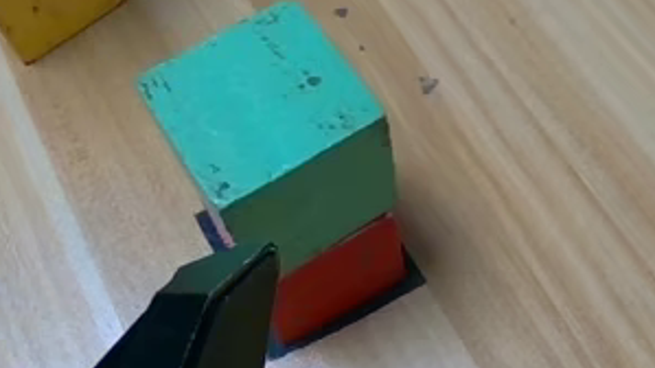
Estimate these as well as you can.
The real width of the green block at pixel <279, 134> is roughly 40mm.
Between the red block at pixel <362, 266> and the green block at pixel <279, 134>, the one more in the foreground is the green block.
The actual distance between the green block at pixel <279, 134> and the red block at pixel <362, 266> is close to 57mm.
